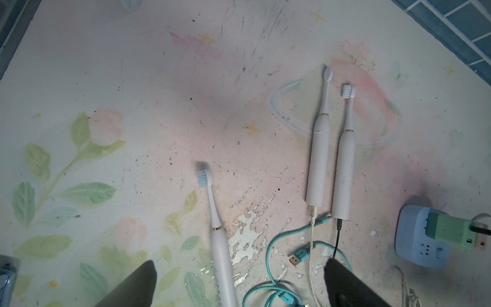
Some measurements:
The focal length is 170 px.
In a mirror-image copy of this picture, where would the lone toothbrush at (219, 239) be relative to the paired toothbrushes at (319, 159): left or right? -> right
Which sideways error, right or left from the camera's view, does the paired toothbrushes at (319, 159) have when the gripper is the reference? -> right
